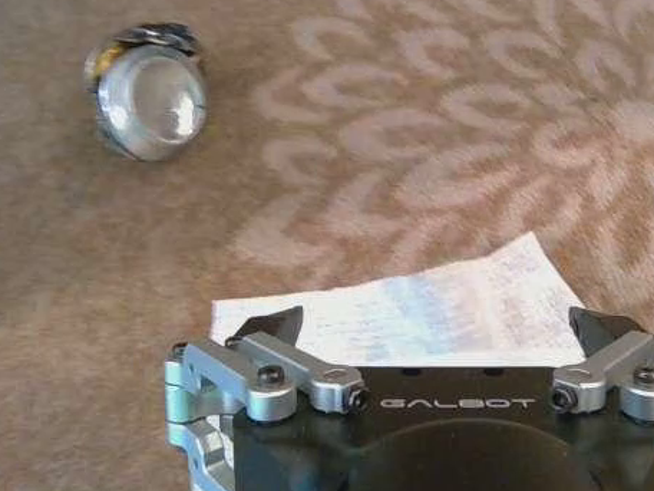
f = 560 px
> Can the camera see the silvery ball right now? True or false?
true
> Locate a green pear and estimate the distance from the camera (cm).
I don't see any green pear in this image.
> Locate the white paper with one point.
<418, 306>
